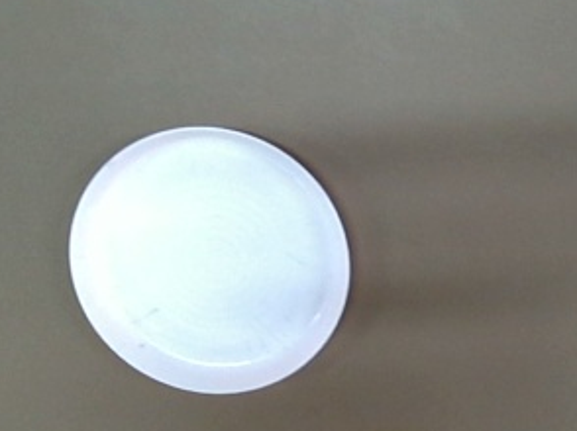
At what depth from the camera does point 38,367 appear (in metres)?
0.566

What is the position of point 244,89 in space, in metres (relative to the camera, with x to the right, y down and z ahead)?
(-0.027, -0.080, 0.506)

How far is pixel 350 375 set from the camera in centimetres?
53.8

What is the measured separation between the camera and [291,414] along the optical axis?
1.805 feet

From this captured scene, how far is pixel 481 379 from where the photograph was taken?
0.526 m

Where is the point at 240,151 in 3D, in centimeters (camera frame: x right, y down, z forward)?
(-3.0, -4.0, 50.9)

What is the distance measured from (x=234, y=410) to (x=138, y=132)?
208mm

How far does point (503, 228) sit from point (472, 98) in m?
0.089

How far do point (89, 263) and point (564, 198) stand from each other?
0.323 meters

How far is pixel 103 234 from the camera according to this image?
53.2 cm

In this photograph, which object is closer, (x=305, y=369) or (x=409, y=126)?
(x=409, y=126)

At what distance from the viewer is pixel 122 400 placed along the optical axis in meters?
0.563

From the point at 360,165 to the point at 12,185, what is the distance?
0.767ft

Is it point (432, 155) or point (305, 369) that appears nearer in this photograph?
point (432, 155)

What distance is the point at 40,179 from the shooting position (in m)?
0.535

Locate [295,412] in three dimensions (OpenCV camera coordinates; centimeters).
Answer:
(0.5, 14.5, 54.9)

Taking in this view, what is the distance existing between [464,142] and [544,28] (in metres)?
0.086

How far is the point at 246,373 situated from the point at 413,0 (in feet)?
0.897

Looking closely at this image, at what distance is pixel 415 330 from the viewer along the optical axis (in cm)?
52.5

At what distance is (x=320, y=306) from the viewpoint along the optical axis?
1.712ft
